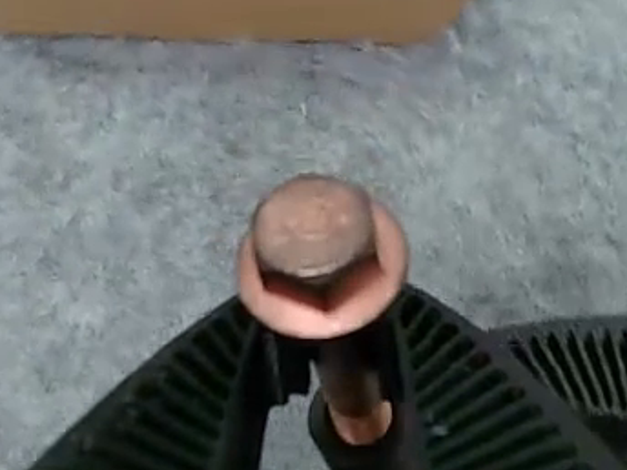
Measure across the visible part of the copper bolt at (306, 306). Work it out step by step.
True span ≈ 1.9 cm
Edges: (240, 300), (382, 314)
Span in the image = sqrt((382 - 240)^2 + (314 - 300)^2) = 143 px
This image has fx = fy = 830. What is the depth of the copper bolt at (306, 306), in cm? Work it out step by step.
Depth = focal length * true span / span in the image = 830 * 1.9 / 143 = 11.0 cm
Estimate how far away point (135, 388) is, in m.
0.101
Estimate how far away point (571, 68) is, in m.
0.381
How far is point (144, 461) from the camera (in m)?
0.092
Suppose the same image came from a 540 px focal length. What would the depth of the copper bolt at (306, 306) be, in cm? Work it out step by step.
Depth = focal length * true span / span in the image = 540 * 1.9 / 143 = 7.2 cm
